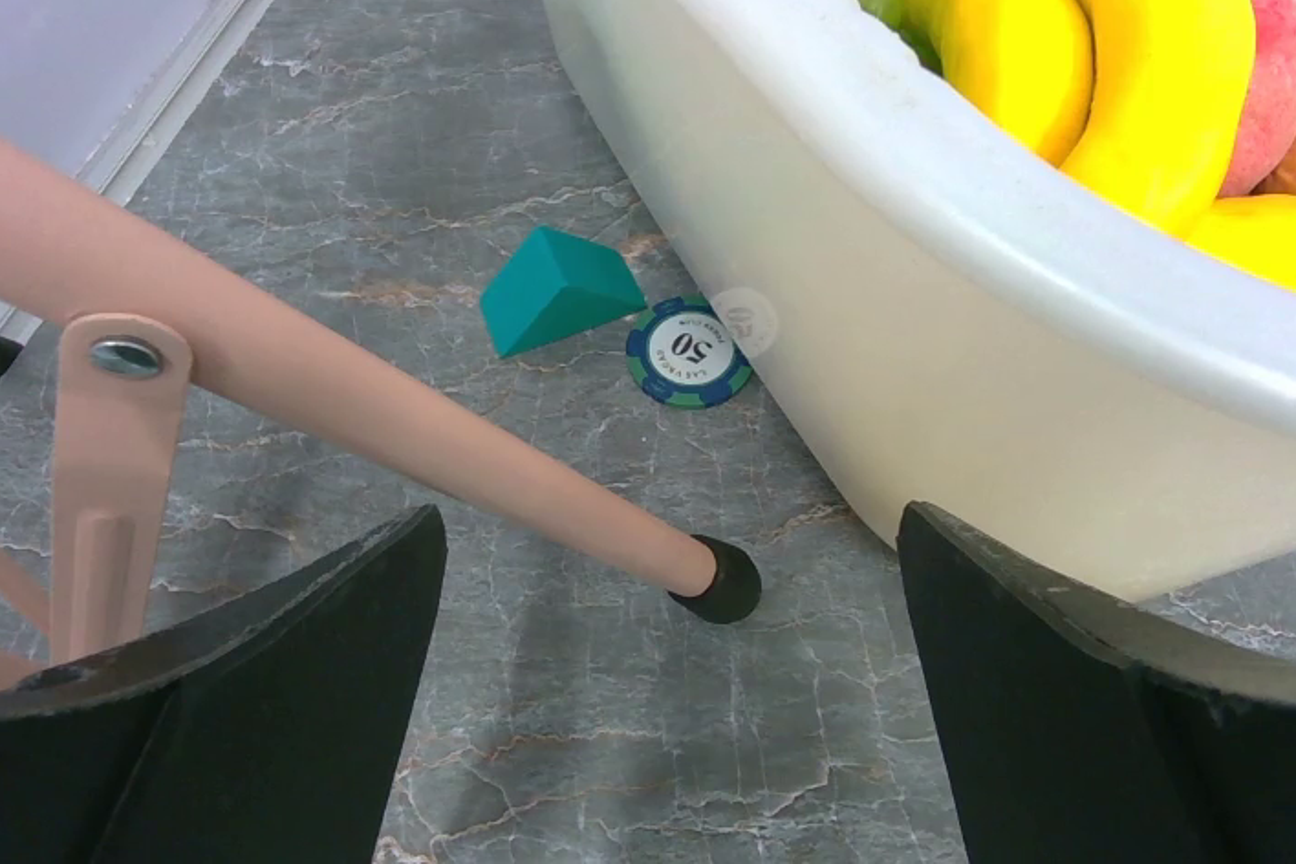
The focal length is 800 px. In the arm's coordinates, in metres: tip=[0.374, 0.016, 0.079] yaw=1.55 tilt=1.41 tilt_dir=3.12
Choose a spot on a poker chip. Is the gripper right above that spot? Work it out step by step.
Poker chip: at (689, 368)
Where the gripper would land: (674, 569)
Error right in the image ≈ 0.004 m
Error up in the image ≈ 0.077 m
Image right, in the arm's axes = (cos(yaw), sin(yaw)) = (cos(1.55), sin(1.55)) = (0.021, 1.000)
Image up, in the arm's axes = (-sin(yaw), cos(yaw)) = (-1.000, 0.021)
Move = error right × image right + error up × image up = 0.004 × (0.021, 1.000) + 0.077 × (-1.000, 0.021) = (-0.077, 0.006) m
New position = tip + move = (0.374, 0.016) + (-0.077, 0.006) = (0.297, 0.022) m
Length of the move = √((-0.077)² + 0.006²) = 0.077 m
Lined up (within 0.02 m)? 0.077 ≥ 0.02, so no
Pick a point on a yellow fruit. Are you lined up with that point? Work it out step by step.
Yellow fruit: at (1007, 32)
Where the gripper would land: (674, 569)
Error right in the image ≈ 0.084 m
Error up in the image ≈ 0.124 m
Image right, in the arm's axes = (cos(yaw), sin(yaw)) = (cos(1.55), sin(1.55)) = (0.021, 1.000)
Image up, in the arm's axes = (-sin(yaw), cos(yaw)) = (-1.000, 0.021)
Move = error right × image right + error up × image up = 0.084 × (0.021, 1.000) + 0.124 × (-1.000, 0.021) = (-0.122, 0.087) m
New position = tip + move = (0.374, 0.016) + (-0.122, 0.087) = (0.252, 0.103) m
Length of the move = √((-0.122)² + 0.087²) = 0.150 m
Lined up (within 0.02 m)? 0.150 ≥ 0.02, so no
